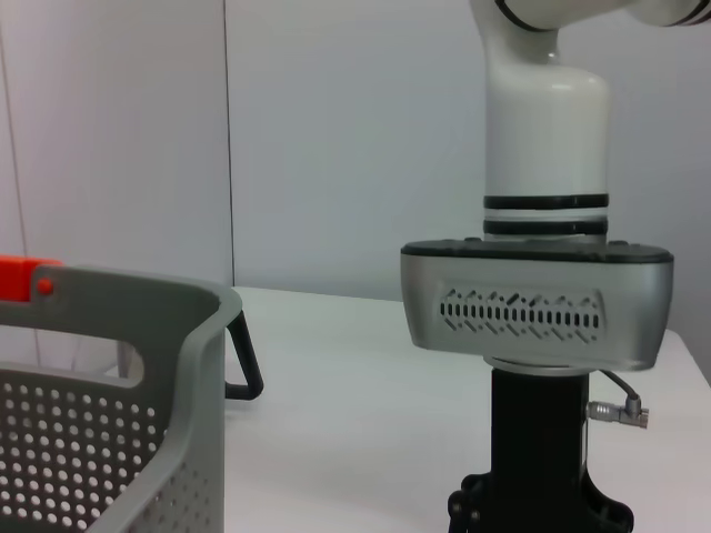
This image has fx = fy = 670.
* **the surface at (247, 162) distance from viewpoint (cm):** 90.7
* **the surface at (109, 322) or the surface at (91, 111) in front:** surface at (109, 322)
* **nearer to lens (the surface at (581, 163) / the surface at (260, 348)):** surface at (581, 163)
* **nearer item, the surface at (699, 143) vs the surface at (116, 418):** surface at (116, 418)
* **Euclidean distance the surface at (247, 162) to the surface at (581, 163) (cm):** 66.1
